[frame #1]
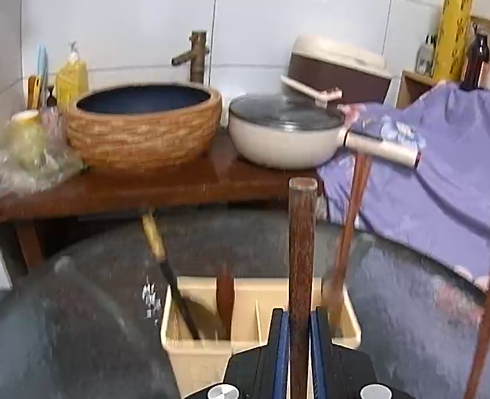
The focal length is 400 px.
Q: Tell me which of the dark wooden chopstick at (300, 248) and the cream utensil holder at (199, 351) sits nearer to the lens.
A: the dark wooden chopstick
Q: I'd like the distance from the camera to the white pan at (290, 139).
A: 83.7 centimeters
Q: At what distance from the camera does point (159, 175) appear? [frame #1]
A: 85.9 centimeters
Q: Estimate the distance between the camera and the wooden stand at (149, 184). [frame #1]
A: 81.7 centimeters
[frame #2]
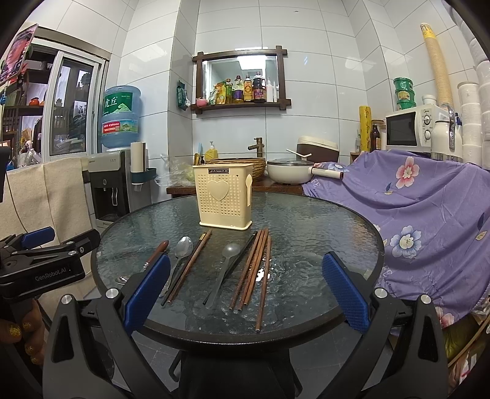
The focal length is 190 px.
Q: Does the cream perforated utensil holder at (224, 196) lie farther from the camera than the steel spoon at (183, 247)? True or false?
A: true
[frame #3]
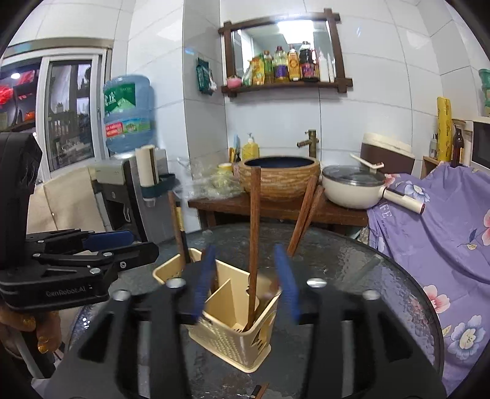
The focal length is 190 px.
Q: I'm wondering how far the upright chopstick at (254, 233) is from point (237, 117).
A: 110.4 centimeters
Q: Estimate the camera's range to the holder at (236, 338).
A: 13.3 centimeters
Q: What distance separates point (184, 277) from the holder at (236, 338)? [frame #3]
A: 10.2 centimeters
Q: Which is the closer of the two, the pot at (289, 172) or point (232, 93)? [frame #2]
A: the pot at (289, 172)
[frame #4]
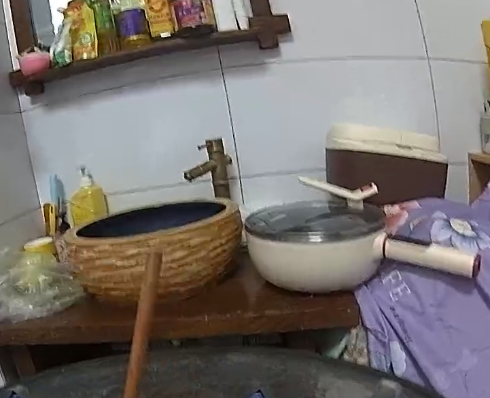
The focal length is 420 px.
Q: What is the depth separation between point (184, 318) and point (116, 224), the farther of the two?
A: 29.8 centimeters
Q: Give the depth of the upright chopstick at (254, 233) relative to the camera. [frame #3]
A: 15.1 centimeters
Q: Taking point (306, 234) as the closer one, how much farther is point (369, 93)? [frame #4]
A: 38.9 centimeters
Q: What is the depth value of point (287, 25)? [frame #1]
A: 115.0 centimeters
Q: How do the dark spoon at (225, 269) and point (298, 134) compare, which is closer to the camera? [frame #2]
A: the dark spoon at (225, 269)
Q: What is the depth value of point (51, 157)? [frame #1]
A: 80.6 centimeters
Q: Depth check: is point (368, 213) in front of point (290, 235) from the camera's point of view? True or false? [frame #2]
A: false
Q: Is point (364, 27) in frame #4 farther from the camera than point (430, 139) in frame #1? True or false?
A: true
